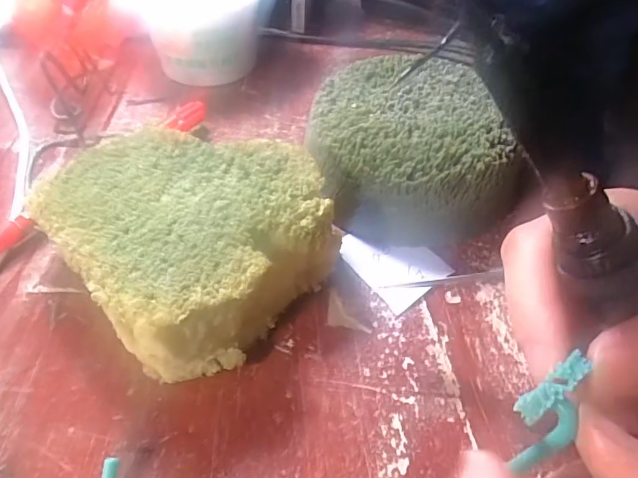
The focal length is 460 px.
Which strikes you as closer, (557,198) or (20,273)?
(557,198)

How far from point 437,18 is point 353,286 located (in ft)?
0.838

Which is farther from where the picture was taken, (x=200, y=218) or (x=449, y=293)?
(x=449, y=293)

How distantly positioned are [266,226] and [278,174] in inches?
1.12

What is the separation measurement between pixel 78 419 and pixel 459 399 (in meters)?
0.138

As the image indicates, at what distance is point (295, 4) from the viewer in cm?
34.1

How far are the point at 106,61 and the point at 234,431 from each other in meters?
0.279

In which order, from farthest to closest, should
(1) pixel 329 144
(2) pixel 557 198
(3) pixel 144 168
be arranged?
(1) pixel 329 144, (3) pixel 144 168, (2) pixel 557 198

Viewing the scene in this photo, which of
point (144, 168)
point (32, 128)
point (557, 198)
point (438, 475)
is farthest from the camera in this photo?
point (32, 128)

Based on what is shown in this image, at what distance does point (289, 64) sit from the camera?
1.072 ft

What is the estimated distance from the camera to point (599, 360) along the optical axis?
0.113m

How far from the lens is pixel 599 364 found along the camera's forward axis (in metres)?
0.112

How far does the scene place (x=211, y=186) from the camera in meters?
0.183

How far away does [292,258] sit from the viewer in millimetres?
177

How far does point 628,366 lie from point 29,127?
0.307m

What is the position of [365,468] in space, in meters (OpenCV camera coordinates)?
(0.016, 0.077, 0.154)

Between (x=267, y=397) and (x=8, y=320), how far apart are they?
0.368 ft

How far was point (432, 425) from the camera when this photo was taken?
0.538 ft

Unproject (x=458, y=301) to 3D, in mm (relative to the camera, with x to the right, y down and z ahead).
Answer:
(61, 27, 200)

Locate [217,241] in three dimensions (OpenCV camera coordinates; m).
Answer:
(-0.036, 0.001, 0.162)

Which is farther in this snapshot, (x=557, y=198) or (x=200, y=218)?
(x=200, y=218)

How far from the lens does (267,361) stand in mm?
179

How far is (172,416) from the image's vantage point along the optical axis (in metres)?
0.164
